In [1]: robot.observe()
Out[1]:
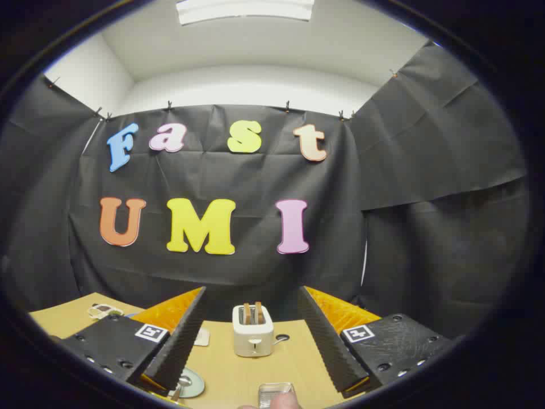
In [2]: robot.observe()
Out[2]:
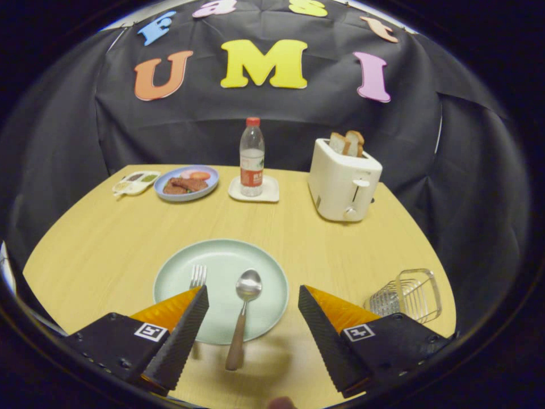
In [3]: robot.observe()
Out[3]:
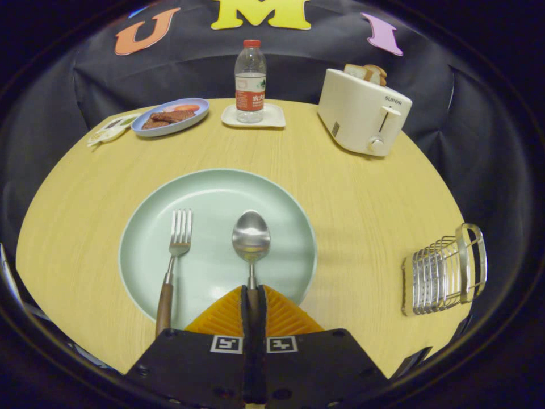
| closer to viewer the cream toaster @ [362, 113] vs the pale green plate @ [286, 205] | the pale green plate |
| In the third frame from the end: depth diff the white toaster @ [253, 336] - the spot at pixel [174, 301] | 27 cm |
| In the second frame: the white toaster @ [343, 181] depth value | 35 cm |
